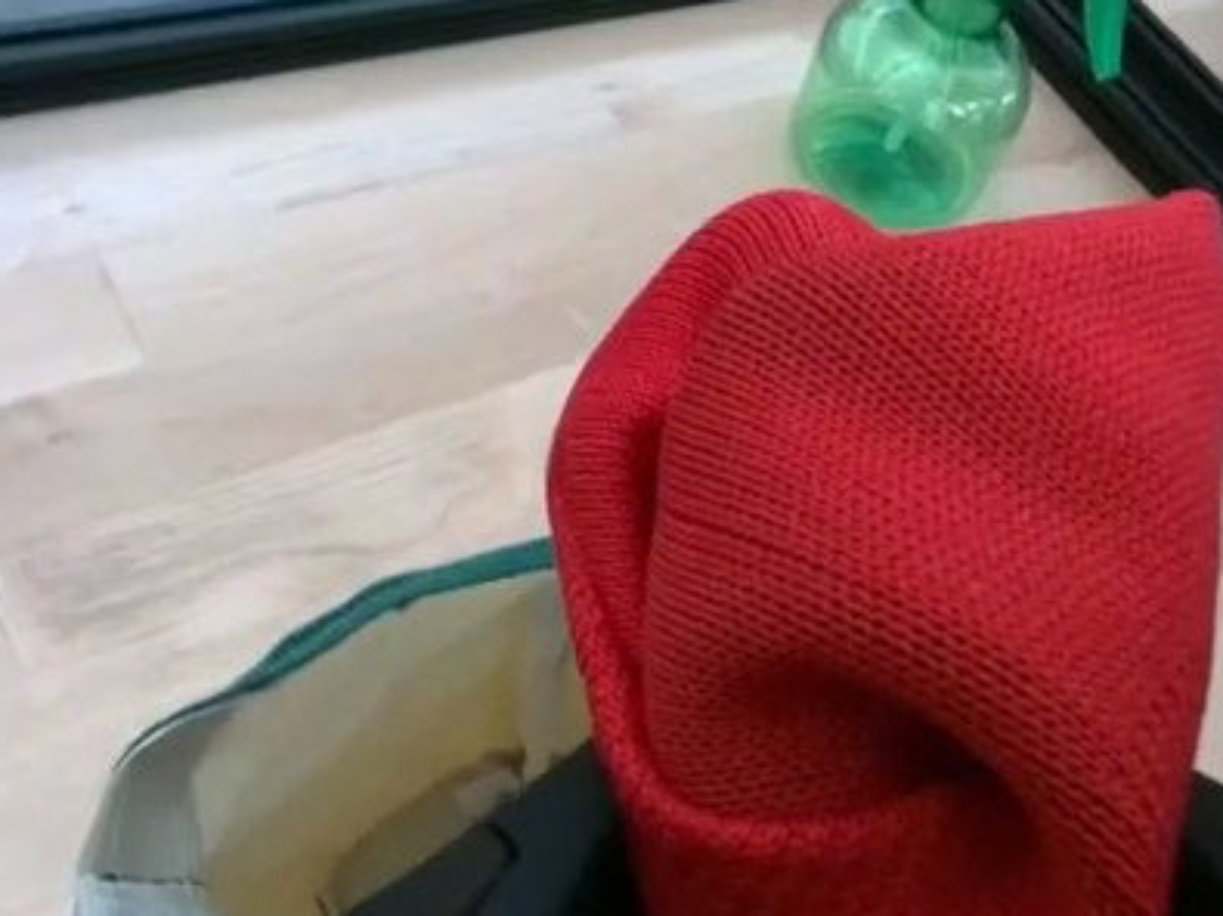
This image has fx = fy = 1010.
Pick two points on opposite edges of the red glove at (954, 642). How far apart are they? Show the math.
Real size: about 4.7 cm
Edges: (577, 642), (1212, 642)
Size in pixels = 1212 - 577 = 635 px
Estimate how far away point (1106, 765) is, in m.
0.063
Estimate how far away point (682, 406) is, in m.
0.075
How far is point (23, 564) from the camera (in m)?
0.264
